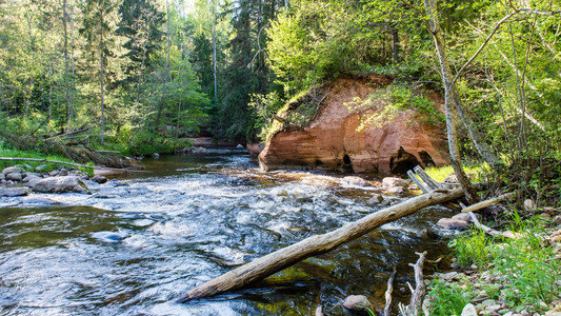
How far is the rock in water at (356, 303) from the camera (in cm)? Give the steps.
Edge pixels: (342, 304), (371, 304)
True span ~ 32.3 cm
Span in pixels = 371 - 342 = 29 px
Focal length ~ 270 px
Depth = focal length * true span / span in pixels = 270 * 32.3 / 29 = 300.7 cm
